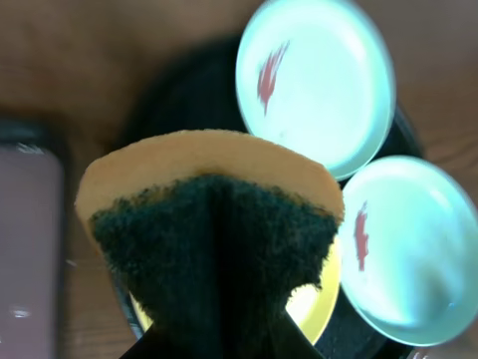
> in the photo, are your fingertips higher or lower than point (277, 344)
higher
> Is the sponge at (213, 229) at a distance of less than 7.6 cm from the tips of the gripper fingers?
yes
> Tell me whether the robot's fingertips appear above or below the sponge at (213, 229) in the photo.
below
